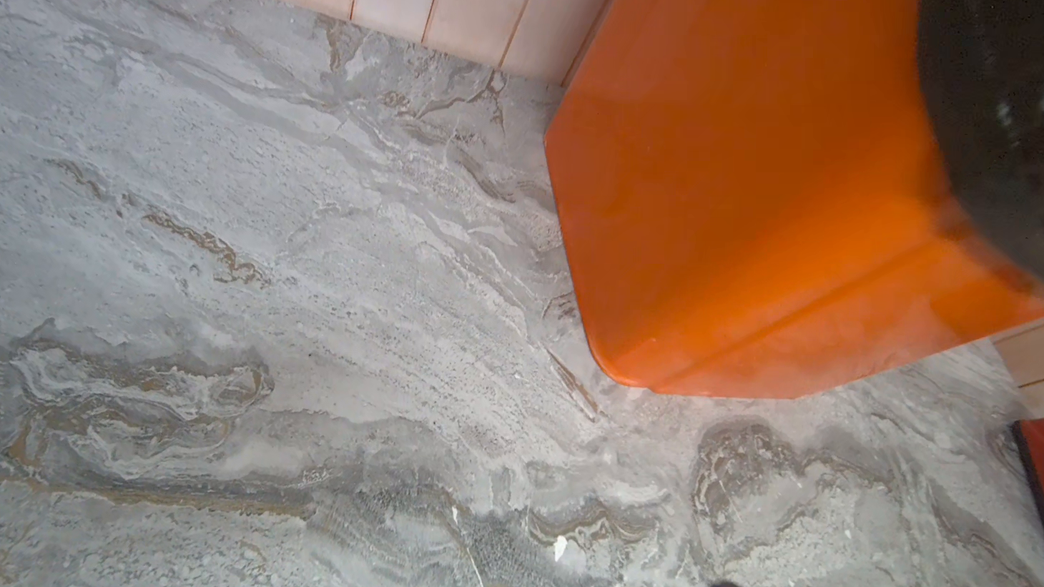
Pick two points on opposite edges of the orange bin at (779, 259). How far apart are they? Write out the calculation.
Physical size ≈ 21.9 cm
Opposite edges: (558, 209), (918, 84)
Size in pixels = sqrt((918 - 558)^2 + (209 - 84)^2) = 381 px
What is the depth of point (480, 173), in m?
0.363
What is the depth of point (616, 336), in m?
0.307
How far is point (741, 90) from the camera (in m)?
0.224
